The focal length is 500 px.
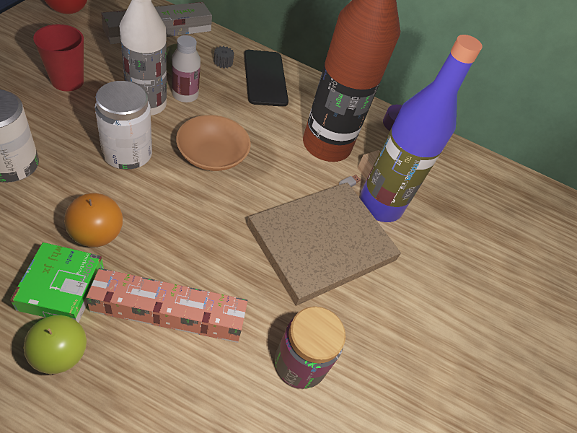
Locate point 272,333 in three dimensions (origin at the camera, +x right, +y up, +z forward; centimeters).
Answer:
(-2.0, -14.9, 63.8)

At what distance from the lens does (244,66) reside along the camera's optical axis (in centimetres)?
94.5

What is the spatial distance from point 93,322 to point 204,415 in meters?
0.175

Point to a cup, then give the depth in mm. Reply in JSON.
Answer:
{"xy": [62, 63], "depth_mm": 768}

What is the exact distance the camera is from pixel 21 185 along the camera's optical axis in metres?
0.697

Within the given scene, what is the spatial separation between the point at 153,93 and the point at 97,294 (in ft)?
1.164

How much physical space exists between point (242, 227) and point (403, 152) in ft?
0.821

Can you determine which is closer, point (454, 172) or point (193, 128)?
point (193, 128)

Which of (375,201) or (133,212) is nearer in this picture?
(133,212)

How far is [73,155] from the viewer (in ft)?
2.445

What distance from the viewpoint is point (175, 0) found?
1347 millimetres

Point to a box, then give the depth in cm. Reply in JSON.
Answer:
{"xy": [57, 282], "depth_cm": 59.1}

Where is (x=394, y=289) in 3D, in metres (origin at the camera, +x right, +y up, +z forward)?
(0.151, -0.105, 0.711)

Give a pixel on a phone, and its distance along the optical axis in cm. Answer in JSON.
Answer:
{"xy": [265, 78], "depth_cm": 92.4}

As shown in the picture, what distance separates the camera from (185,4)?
0.966 meters

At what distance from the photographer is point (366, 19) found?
2.117ft

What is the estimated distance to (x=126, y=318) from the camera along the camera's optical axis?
60.9cm

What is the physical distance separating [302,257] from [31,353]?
0.344 metres

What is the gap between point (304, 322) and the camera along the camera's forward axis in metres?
0.547

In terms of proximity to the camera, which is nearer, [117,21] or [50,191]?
[50,191]
